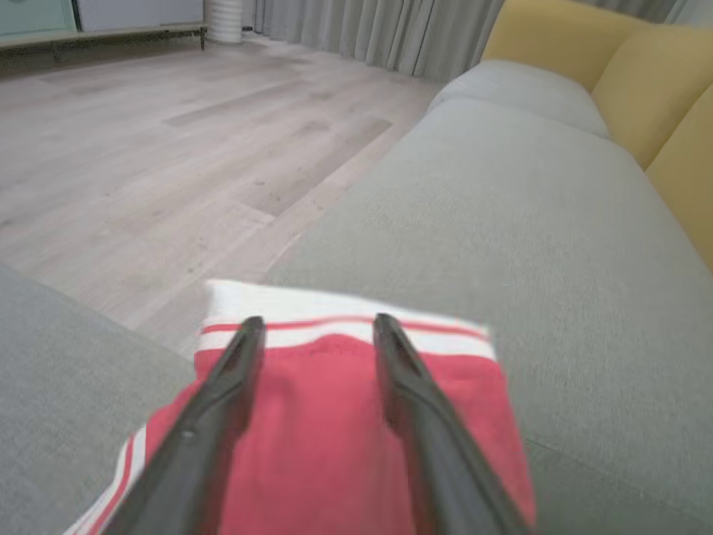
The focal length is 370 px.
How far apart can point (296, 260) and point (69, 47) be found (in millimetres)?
2528

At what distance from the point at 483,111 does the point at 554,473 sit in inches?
34.94

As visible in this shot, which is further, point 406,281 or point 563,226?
point 563,226

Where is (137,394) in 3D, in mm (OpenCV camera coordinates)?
(-132, 76, 200)

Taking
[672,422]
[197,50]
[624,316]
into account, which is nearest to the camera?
[672,422]

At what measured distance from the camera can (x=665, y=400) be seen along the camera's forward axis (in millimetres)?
319

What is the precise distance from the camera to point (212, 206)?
1019 mm

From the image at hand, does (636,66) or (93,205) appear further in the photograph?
(636,66)

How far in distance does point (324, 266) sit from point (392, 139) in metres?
1.545

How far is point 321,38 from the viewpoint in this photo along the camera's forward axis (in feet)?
10.418

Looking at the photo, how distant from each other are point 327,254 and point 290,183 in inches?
35.58

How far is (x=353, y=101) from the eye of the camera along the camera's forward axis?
216.1cm

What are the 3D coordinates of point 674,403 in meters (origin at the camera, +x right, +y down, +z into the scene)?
(0.265, 0.114, 0.319)

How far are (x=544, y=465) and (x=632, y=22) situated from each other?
2383 millimetres

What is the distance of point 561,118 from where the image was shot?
1169 mm

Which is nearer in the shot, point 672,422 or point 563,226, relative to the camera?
point 672,422

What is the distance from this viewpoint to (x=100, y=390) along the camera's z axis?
194mm

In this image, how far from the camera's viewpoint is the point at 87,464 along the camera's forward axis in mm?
156

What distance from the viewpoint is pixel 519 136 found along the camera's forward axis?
0.825 meters

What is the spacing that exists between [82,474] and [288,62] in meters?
2.904

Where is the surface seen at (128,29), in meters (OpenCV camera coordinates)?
(-1.196, -1.257, 1.850)

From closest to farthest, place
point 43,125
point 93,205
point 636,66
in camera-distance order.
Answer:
point 93,205
point 43,125
point 636,66

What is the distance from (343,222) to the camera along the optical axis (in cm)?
43.7
